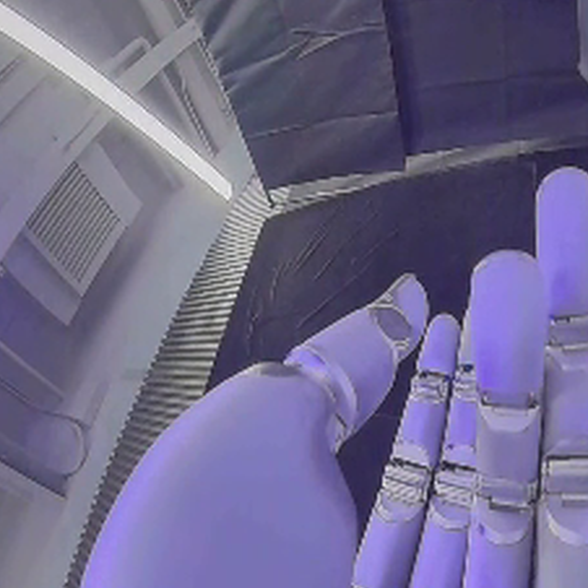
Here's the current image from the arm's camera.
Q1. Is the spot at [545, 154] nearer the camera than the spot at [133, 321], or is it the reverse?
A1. the spot at [545, 154]

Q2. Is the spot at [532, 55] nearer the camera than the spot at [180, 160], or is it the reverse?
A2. the spot at [532, 55]

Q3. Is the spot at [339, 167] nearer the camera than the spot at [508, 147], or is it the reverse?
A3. the spot at [508, 147]

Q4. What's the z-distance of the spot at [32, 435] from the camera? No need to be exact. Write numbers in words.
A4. one hundred twenty-eight centimetres

